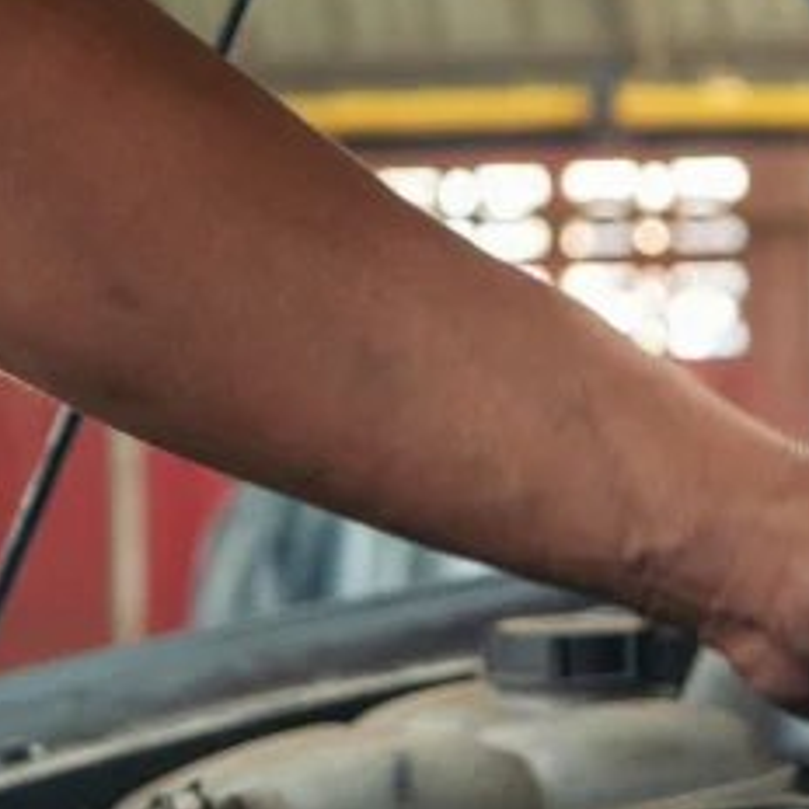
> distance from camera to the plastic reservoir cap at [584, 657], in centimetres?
128.6 cm
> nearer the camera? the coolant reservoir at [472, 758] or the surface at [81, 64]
the surface at [81, 64]
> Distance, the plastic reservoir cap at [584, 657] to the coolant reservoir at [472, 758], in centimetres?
7.2 cm
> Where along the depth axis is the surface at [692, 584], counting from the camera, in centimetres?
102.8 cm
